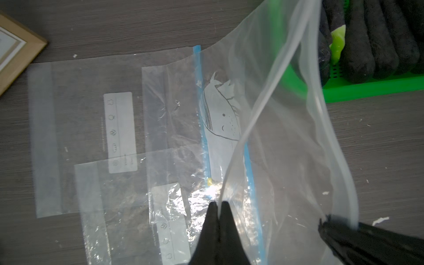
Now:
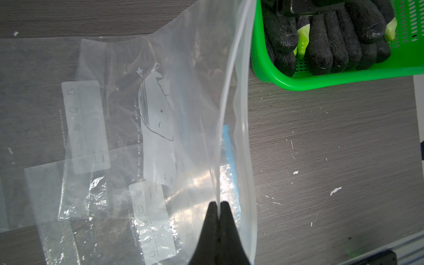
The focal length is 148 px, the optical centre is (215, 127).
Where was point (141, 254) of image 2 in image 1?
[159, 254]
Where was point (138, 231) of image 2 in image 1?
[157, 232]
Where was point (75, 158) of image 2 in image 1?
[110, 159]
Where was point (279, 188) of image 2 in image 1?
[305, 208]
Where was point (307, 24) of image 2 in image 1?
[343, 25]
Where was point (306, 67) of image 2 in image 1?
[341, 73]
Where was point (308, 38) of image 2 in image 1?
[344, 41]
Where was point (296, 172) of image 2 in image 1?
[327, 192]
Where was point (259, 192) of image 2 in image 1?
[281, 210]
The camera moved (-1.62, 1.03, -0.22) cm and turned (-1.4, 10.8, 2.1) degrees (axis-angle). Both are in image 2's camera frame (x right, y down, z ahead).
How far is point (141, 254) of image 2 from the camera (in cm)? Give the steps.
Match in image 1: (159, 254)
Lens distortion: small, but non-square pixels can throw off triangulation
Estimated depth ≈ 25.2 cm
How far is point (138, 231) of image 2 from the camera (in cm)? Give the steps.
Match in image 1: (157, 232)
Lens distortion: small, but non-square pixels can throw off triangulation
Estimated depth ≈ 25.1 cm
